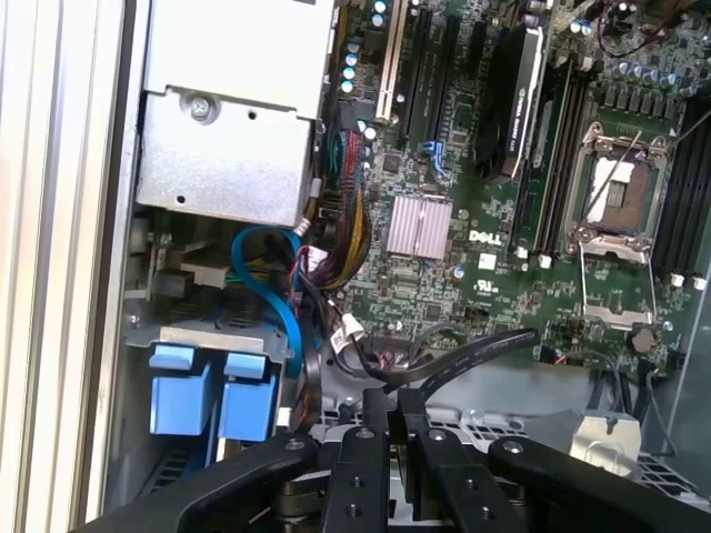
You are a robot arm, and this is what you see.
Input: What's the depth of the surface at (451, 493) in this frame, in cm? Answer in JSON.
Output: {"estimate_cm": 8.5}
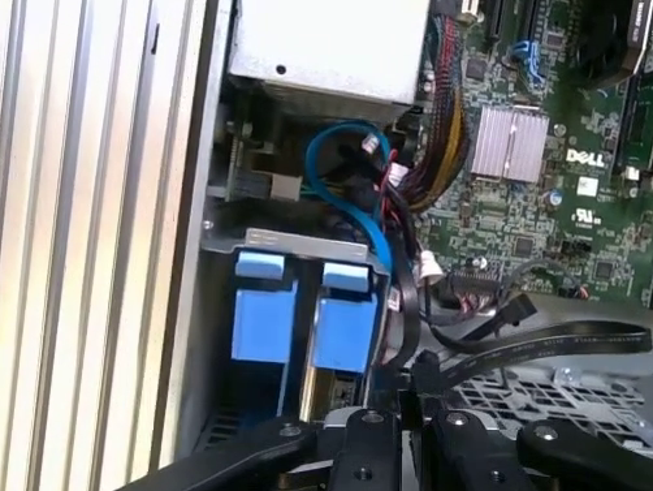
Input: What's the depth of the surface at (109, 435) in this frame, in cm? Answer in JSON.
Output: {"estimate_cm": 35.6}
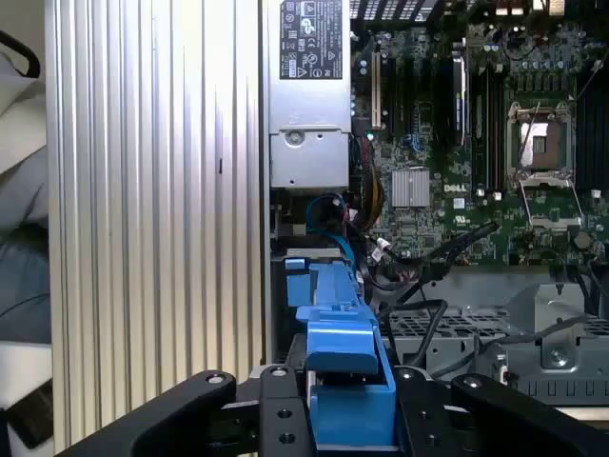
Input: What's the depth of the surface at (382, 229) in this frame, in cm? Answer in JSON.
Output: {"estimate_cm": 44.5}
